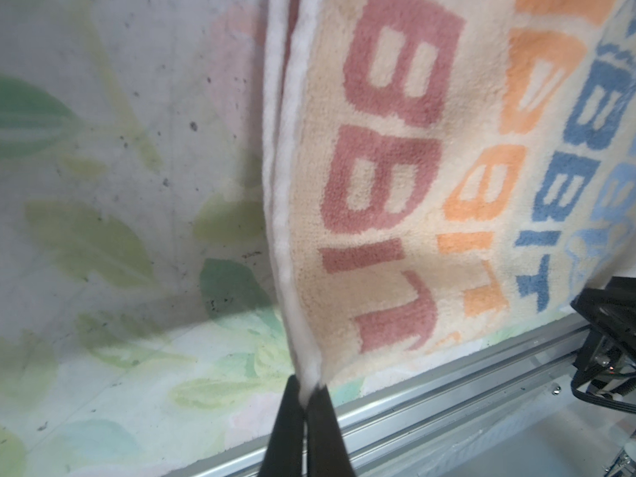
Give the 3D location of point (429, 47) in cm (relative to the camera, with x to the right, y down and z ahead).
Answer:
(3.6, -5.9, 9.4)

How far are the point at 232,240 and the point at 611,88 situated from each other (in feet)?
0.611

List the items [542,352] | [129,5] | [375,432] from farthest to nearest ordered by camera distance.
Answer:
[542,352] > [375,432] > [129,5]

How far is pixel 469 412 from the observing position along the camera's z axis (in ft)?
0.808

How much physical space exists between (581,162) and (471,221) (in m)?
0.074

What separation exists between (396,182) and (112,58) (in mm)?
95

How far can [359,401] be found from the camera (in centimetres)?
17.8

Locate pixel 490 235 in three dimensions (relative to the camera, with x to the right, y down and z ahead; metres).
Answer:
(0.086, -0.002, 0.147)

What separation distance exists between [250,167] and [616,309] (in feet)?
0.840

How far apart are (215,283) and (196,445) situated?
0.277 ft

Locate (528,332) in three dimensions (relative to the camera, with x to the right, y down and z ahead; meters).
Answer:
(0.164, 0.068, 0.233)

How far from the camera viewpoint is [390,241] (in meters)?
0.123

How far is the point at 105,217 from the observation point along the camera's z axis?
84 millimetres

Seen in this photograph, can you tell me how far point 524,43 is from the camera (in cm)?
10.5

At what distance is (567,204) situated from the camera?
16.5cm

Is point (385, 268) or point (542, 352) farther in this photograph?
point (542, 352)

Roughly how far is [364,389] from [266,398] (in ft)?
0.200

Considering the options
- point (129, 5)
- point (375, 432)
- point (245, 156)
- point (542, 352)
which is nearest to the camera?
point (129, 5)

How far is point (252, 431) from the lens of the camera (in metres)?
0.149

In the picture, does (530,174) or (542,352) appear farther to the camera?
(542,352)

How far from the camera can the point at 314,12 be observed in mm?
80

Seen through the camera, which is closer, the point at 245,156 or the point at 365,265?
the point at 245,156

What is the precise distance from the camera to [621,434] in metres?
0.536
